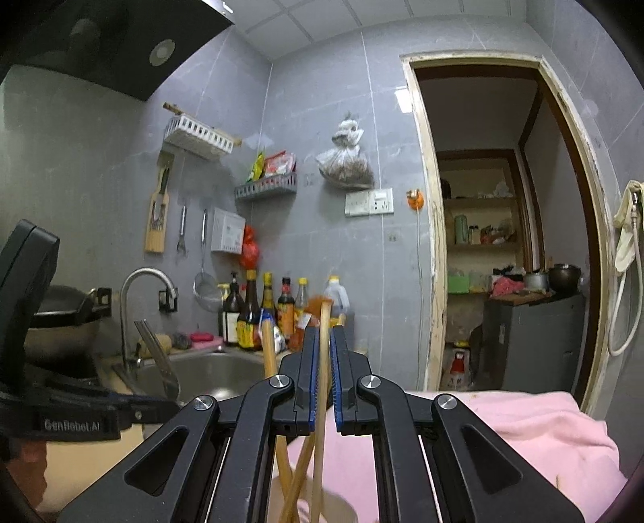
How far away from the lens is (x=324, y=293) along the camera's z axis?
2.695 feet

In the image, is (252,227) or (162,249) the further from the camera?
(252,227)

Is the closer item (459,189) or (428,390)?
(428,390)

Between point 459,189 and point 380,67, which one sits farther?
point 459,189

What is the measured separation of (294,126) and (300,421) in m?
1.171

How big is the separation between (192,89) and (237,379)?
1.114 m

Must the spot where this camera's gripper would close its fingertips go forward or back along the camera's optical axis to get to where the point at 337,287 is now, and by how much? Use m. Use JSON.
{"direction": "forward", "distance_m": 0.661}

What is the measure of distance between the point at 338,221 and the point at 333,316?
1.111 feet

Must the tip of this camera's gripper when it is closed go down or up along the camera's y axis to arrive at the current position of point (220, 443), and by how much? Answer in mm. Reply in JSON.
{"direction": "down", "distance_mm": 20}

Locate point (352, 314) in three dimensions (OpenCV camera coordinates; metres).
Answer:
(0.104, 0.146, 0.772)

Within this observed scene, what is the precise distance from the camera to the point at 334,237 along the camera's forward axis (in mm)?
879

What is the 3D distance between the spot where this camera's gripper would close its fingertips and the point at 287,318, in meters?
0.767

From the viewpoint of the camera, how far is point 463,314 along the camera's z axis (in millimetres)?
1696

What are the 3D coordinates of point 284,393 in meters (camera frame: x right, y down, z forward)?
(-0.012, 0.042, 0.075)

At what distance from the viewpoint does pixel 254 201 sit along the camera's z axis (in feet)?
3.456

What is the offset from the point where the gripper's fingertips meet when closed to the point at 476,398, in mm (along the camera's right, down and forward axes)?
(283, 198, 206)

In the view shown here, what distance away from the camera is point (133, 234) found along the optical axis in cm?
59.7

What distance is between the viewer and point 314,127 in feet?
3.112

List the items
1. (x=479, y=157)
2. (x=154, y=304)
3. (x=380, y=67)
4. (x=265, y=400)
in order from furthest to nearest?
1. (x=479, y=157)
2. (x=380, y=67)
3. (x=154, y=304)
4. (x=265, y=400)

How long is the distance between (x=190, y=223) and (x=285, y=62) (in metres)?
1.129

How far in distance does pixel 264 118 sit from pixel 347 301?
3.342 feet

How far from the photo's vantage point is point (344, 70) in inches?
35.40

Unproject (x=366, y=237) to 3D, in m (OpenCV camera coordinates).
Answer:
(0.160, -0.106, 0.825)

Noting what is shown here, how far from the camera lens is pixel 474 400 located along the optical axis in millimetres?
331

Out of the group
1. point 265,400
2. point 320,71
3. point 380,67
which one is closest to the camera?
point 265,400

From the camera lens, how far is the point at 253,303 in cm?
78.5

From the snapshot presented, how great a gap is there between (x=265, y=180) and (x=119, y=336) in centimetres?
76.6
